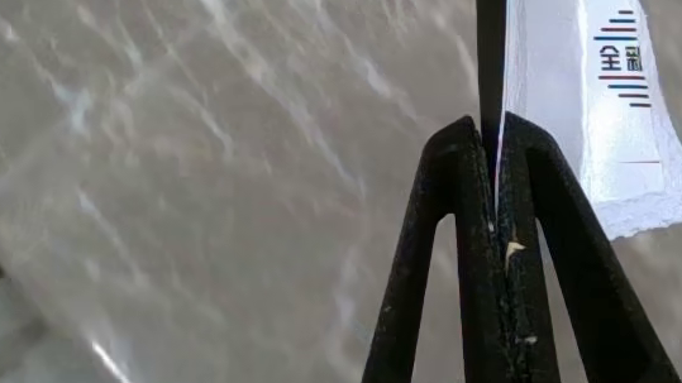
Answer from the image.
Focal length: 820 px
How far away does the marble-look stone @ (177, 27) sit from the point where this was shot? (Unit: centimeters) Approximately 22.8 centimeters.
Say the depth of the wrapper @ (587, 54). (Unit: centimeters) Maybe 11.2 centimeters.
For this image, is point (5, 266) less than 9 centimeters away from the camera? No
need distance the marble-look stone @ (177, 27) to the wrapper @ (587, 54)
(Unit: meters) Approximately 0.143 meters.
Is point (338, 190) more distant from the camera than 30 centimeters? No
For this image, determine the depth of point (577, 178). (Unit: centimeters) The depth is 11.0 centimeters.
